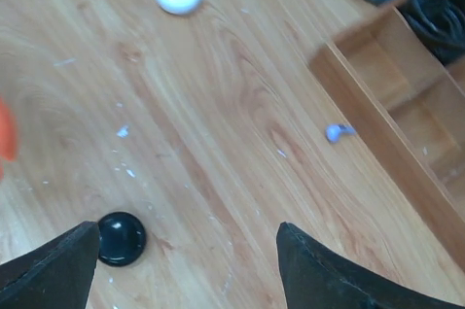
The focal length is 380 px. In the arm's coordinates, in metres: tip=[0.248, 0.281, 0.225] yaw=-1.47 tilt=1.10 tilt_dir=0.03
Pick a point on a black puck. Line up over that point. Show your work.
Black puck: at (123, 231)
Where the gripper would land: (165, 256)
Error right in the image ~ -0.038 m
Error up in the image ~ 0.020 m
Image right, in the arm's axes = (cos(yaw), sin(yaw)) = (cos(-1.47), sin(-1.47)) = (0.101, -0.995)
Image up, in the arm's axes = (-sin(yaw), cos(yaw)) = (0.995, 0.101)
Move = error right * image right + error up * image up = -0.038 * (0.101, -0.995) + 0.020 * (0.995, 0.101) = (0.016, 0.040) m
Goal = tip + move = (0.248, 0.281) + (0.016, 0.040) = (0.264, 0.321) m
Length of the move = sqrt(0.016**2 + 0.040**2) = 0.043 m
Lined up before moving (within 0.02 m)? 0.043 >= 0.02, so no
